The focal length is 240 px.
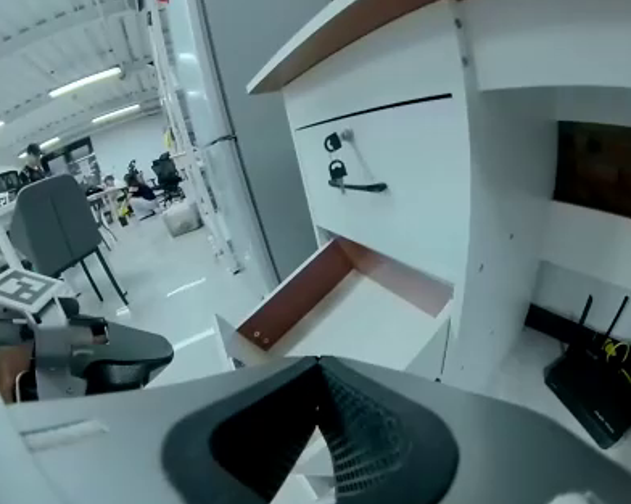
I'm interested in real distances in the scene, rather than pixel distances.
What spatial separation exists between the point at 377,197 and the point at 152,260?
2142mm

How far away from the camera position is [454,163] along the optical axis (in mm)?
184

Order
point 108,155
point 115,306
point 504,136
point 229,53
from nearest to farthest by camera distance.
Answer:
point 504,136 → point 229,53 → point 115,306 → point 108,155

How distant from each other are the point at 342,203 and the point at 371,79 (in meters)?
0.18

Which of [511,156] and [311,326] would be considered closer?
[511,156]

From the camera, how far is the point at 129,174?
358.8 cm

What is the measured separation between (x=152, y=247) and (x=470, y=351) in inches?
103.95

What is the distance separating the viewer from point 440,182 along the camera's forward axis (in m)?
0.21

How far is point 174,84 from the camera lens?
34.98 inches

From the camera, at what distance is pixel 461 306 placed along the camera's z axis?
0.24 m

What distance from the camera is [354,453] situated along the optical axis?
0.08 metres

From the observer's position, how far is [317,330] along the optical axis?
47.8cm

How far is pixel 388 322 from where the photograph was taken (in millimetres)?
427

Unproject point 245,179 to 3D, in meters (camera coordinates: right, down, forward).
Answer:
(-0.218, -0.224, 0.720)

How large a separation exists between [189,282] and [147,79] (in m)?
4.19

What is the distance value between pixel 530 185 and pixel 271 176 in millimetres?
675

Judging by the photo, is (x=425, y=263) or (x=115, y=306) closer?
(x=425, y=263)

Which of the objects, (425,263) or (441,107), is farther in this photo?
(425,263)

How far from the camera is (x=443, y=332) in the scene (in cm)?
27.1

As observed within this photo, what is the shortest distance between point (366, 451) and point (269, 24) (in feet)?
3.11

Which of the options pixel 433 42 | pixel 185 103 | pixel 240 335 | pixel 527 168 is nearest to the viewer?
pixel 433 42

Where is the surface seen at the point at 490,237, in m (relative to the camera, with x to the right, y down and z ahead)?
(0.191, -0.014, 0.231)

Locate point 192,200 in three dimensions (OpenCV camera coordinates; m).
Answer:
(-1.355, -0.554, 2.472)
